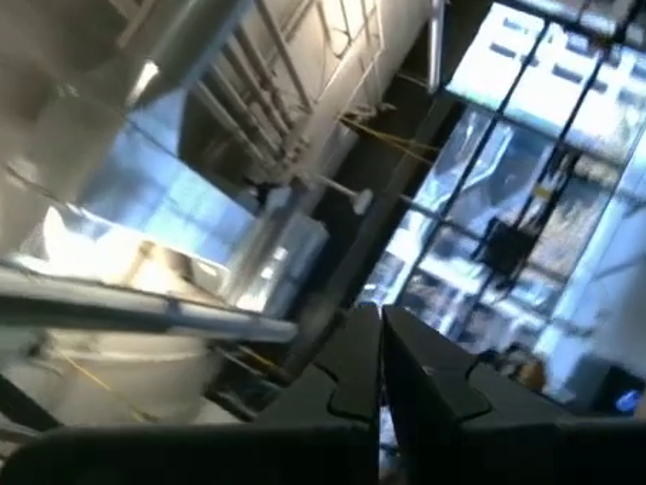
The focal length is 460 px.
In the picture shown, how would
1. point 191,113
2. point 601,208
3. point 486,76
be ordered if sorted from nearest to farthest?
point 191,113 → point 601,208 → point 486,76

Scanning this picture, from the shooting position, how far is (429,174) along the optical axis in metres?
4.367

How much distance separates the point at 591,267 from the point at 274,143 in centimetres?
285.1

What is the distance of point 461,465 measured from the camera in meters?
0.060

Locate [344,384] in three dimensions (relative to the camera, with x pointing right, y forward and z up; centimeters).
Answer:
(0.3, 6.7, -2.0)

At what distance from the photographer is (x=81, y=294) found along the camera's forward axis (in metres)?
1.809

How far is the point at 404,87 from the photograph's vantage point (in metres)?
4.599

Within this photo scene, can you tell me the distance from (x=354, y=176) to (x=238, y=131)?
5.608 ft

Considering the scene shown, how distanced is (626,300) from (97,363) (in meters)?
3.665

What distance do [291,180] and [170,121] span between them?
1.791 meters

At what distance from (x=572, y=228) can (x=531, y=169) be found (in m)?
0.642

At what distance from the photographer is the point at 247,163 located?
3.511 m

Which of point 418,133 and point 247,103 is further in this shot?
point 418,133

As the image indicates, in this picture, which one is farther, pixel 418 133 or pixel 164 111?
pixel 418 133

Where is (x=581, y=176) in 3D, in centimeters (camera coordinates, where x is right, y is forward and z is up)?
(225.9, 392.0, 58.1)

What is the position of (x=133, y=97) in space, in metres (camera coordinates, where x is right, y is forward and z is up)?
(-0.751, 1.871, 0.576)

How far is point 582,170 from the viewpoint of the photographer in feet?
12.819

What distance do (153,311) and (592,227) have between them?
3534 mm

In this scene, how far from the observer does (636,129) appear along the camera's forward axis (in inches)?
149.66

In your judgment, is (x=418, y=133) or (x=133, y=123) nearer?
(x=133, y=123)

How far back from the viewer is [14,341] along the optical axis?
2.293 m

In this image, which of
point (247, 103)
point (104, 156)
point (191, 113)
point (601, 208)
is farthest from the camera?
point (601, 208)

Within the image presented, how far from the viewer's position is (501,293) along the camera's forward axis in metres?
3.983
